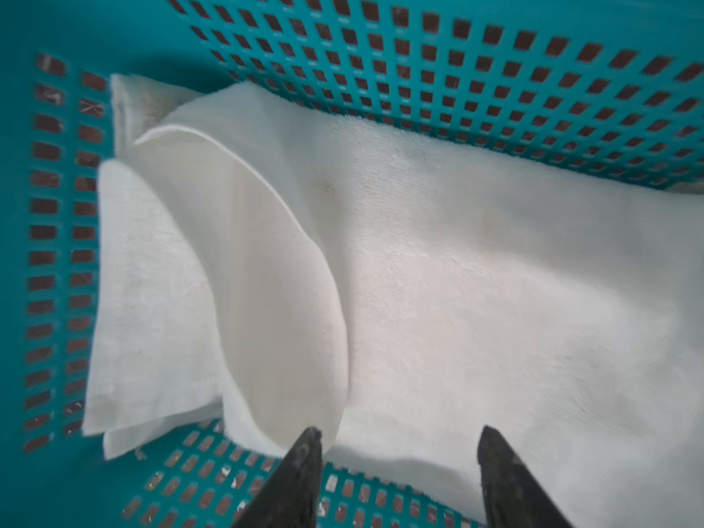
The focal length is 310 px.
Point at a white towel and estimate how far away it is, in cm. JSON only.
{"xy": [619, 321], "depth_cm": 13.8}
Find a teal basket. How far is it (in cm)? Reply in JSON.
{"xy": [653, 88], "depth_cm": 11.0}
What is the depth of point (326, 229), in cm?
15.6
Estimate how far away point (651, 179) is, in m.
0.161
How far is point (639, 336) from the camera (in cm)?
13.6
